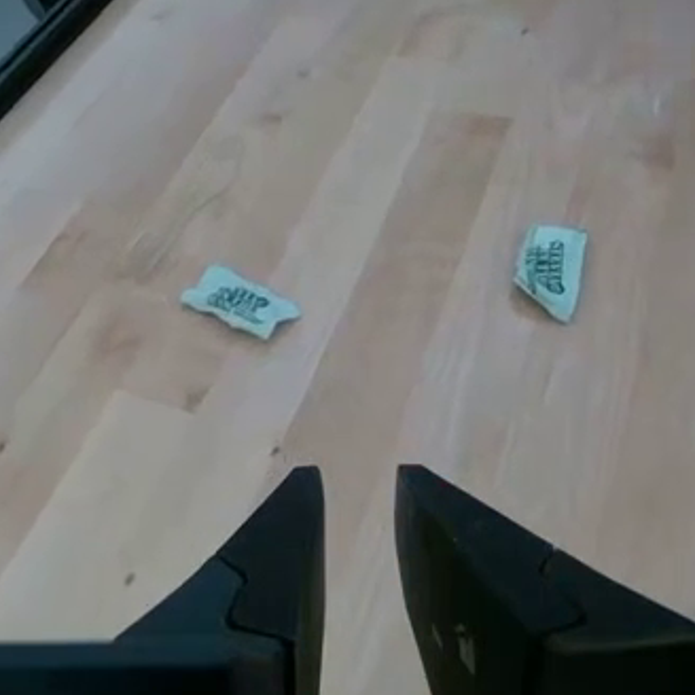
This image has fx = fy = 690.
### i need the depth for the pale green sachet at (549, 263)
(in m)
Approx. 0.347m

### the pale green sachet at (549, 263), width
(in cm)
Approx. 3.0cm

